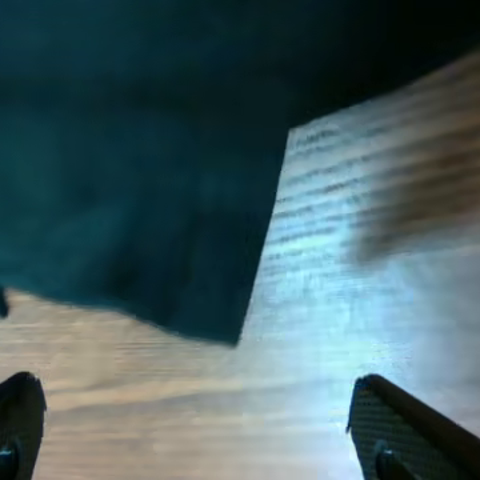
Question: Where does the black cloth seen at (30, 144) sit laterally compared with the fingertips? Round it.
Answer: 5 cm to the left

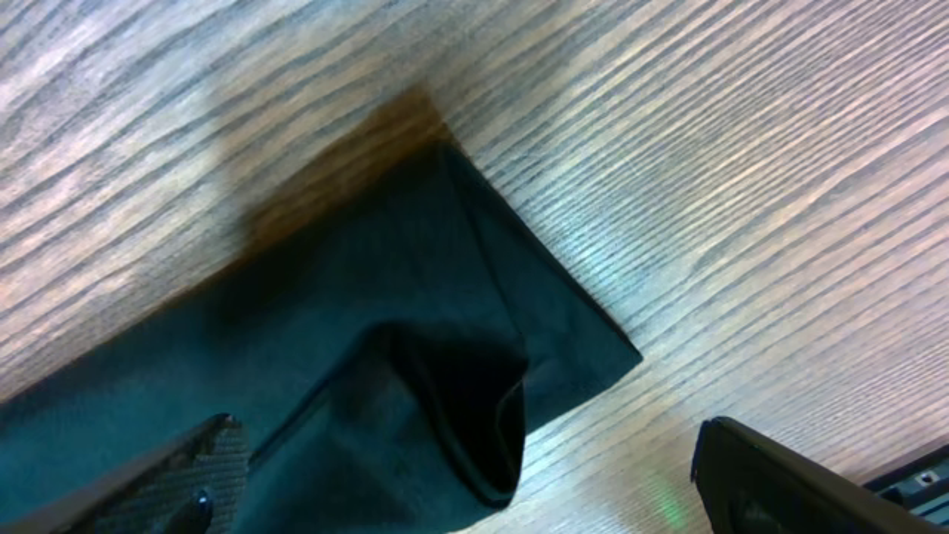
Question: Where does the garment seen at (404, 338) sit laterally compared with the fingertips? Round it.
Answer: 2 cm to the left

